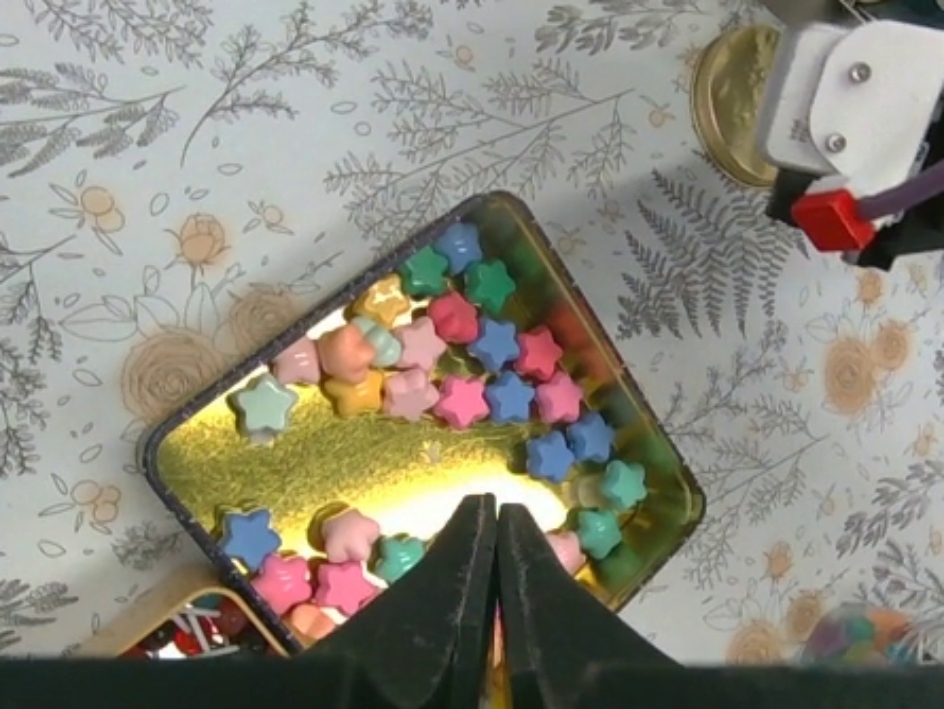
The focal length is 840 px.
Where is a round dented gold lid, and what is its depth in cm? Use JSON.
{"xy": [735, 64], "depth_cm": 42.9}
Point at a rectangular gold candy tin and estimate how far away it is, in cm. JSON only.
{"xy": [399, 472], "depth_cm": 35.3}
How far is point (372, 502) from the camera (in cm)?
34.8
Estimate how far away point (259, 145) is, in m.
0.33
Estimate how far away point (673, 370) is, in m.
0.42
